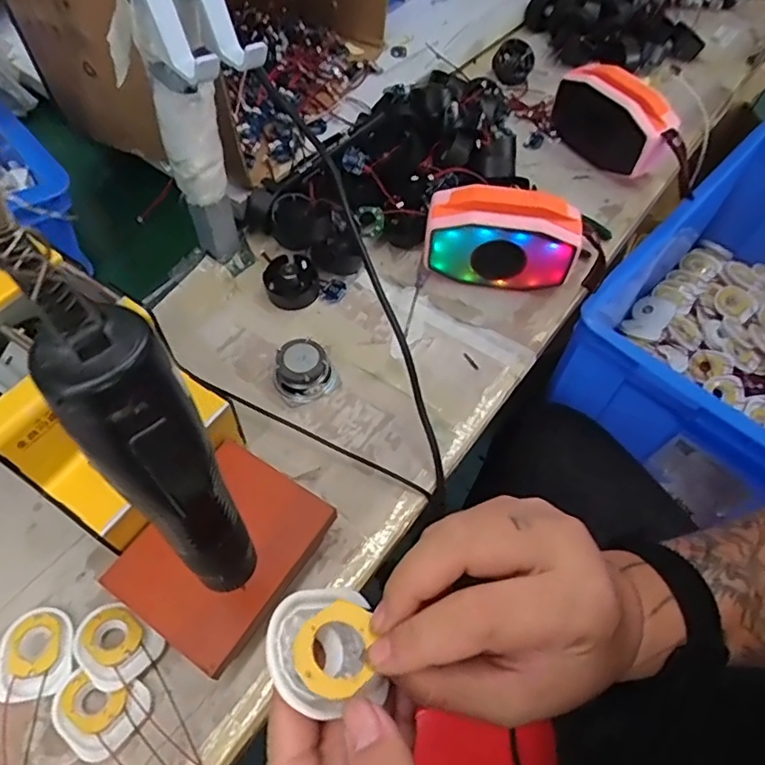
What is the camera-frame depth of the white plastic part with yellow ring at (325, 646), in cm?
22.7
